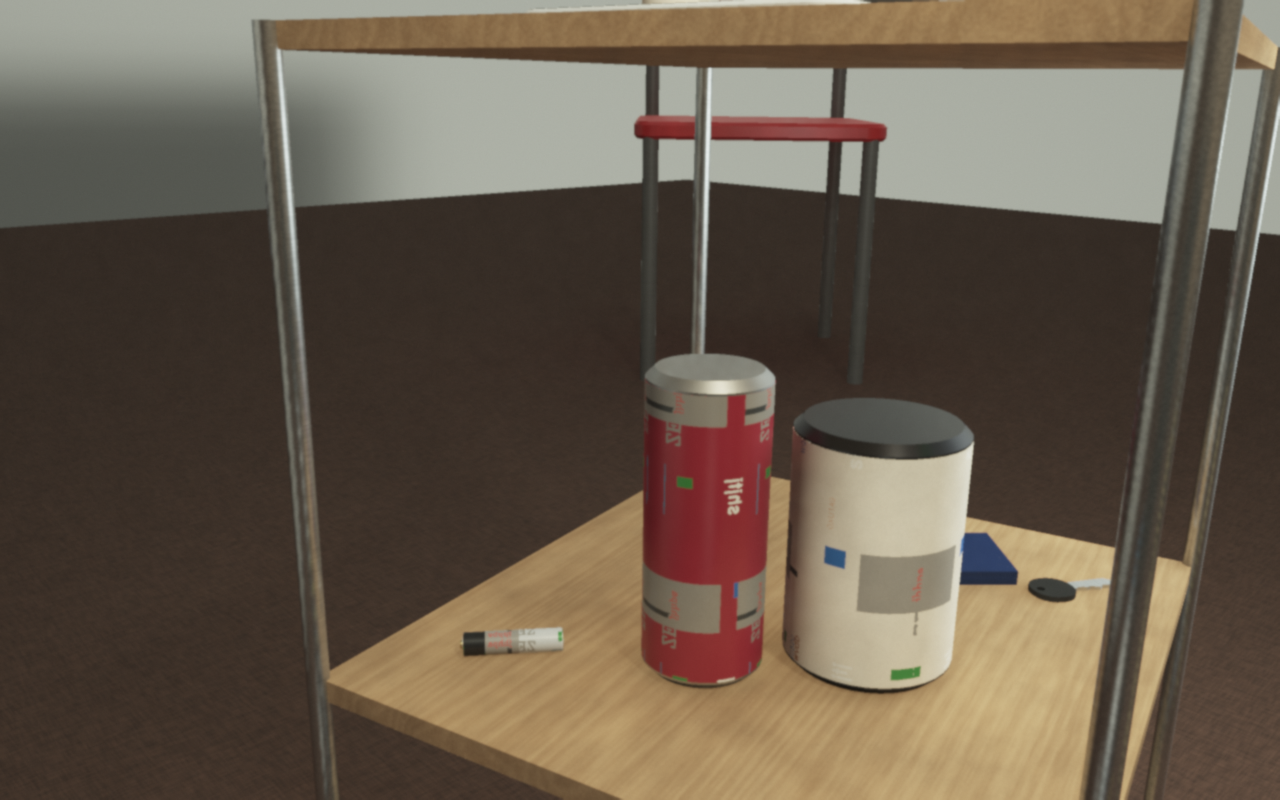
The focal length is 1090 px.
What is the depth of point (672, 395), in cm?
42.3
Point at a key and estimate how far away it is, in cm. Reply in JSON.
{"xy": [1063, 588], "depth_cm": 54.7}
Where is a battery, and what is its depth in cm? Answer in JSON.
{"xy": [512, 641], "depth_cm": 47.8}
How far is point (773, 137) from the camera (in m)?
1.855
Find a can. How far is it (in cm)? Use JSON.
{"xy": [875, 542], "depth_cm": 43.3}
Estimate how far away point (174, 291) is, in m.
2.774
